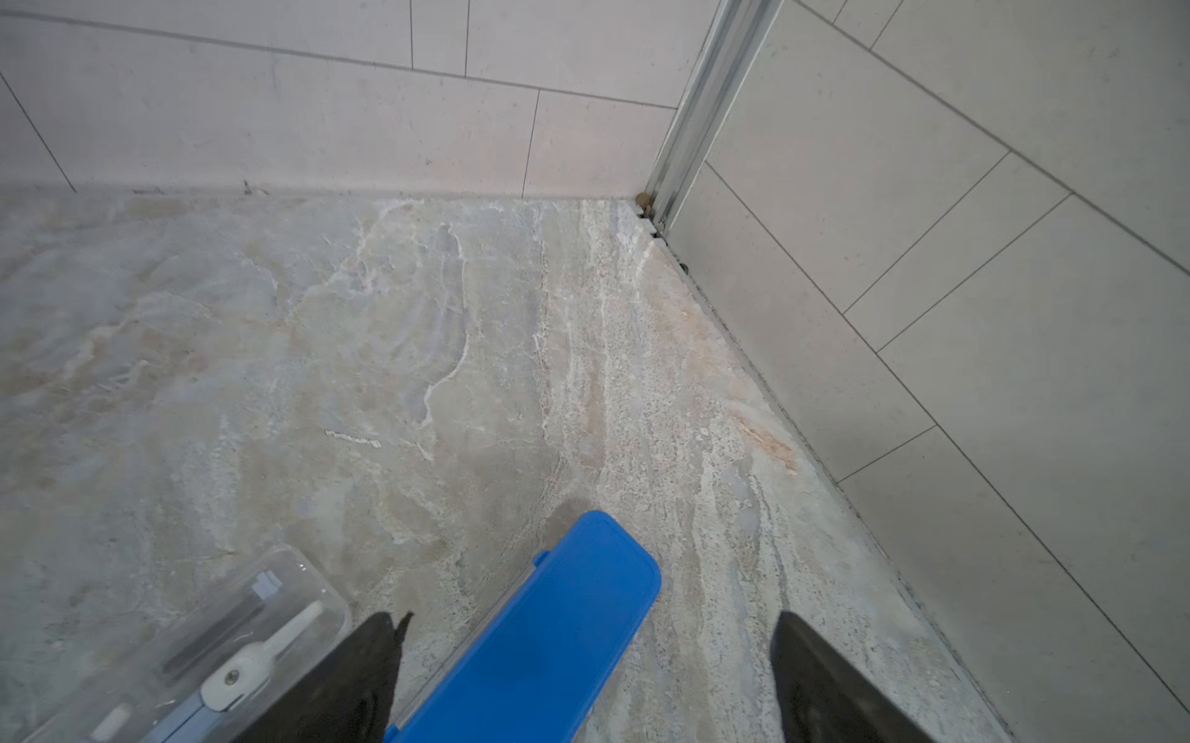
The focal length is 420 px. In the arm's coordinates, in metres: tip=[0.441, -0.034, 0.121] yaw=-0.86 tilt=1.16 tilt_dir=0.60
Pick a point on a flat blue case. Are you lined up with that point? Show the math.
Flat blue case: at (547, 637)
Spot straight below the gripper: (524, 676)
Offset right in the image ≈ 0.009 m
Offset up in the image ≈ 0.013 m
Image right, in the arm's axes = (cos(yaw), sin(yaw)) = (cos(-0.86), sin(-0.86)) = (0.652, -0.758)
Image up, in the arm's axes = (-sin(yaw), cos(yaw)) = (0.758, 0.652)
Move = offset right * image right + offset up * image up = 0.009 * (0.652, -0.758) + 0.013 * (0.758, 0.652) = (0.016, 0.002) m
Target = tip + move = (0.441, -0.034) + (0.016, 0.002) = (0.457, -0.032) m
Distance to move = sqrt(0.016^2 + 0.002^2) = 0.016 m
Lined up (within 0.02 m)? 0.016 < 0.02, so yes
